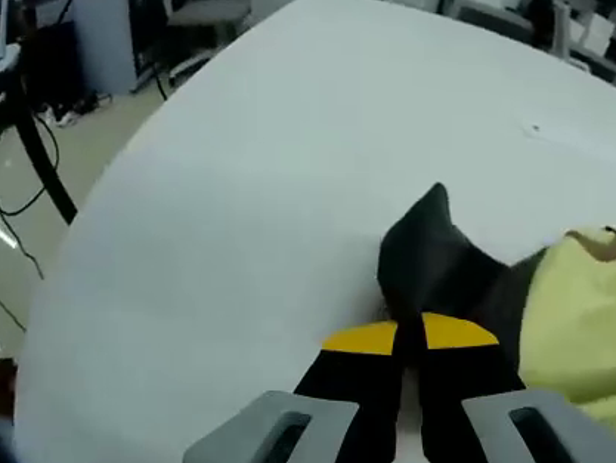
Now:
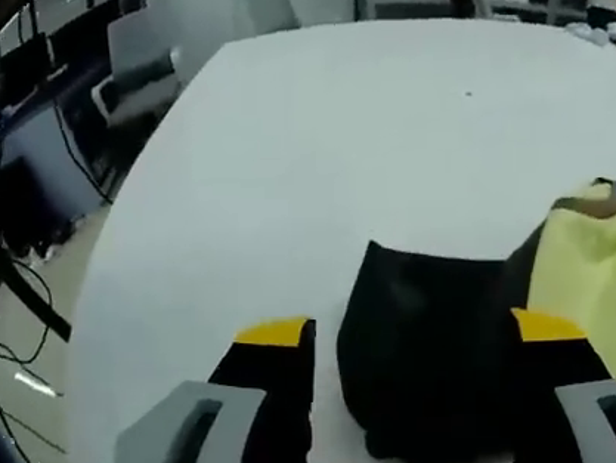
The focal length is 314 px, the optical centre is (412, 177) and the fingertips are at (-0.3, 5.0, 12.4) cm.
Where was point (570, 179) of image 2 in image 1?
[586, 220]
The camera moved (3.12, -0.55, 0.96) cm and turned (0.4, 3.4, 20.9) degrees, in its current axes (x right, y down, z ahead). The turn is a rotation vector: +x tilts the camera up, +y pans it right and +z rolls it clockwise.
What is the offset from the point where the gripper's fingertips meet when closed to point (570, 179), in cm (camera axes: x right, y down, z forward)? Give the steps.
Same point in image 1: (586, 220)
Lens distortion: too large to triangulate
Estimated depth ≈ 29.8 cm
Right of the camera ≈ 16.6 cm
Down from the camera ≈ 0.2 cm
Offset = (right, down, depth) - fingertips = (16.6, 0.2, 29.8) - (-0.3, 5.0, 12.4) = (16.9, -4.8, 17.4) cm
Between the fingers? no
